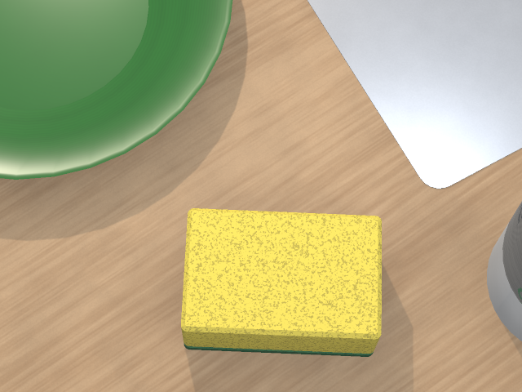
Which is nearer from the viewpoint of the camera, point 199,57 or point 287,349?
point 287,349

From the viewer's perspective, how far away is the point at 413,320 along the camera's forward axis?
0.62 metres

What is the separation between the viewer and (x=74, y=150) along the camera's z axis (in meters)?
0.63

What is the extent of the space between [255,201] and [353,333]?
9.8cm

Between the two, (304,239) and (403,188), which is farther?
(403,188)

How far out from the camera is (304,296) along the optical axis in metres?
0.58

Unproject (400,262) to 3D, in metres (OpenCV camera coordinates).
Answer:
(0.070, 0.033, 0.631)

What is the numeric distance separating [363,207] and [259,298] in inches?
3.50

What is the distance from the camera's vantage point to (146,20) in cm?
67.0

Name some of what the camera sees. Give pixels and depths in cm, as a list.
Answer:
- sponge (282,282): 58.5 cm

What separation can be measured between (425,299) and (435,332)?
1.8 centimetres

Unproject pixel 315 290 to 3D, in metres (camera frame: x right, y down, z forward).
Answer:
(0.025, 0.044, 0.584)

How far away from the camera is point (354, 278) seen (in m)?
0.59

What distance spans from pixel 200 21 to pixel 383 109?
10.6 centimetres

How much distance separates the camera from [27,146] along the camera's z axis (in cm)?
63.3

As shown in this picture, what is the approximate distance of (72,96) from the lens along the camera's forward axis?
65.4 cm

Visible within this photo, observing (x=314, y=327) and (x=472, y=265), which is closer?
(x=314, y=327)

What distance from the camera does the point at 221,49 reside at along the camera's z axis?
644 mm
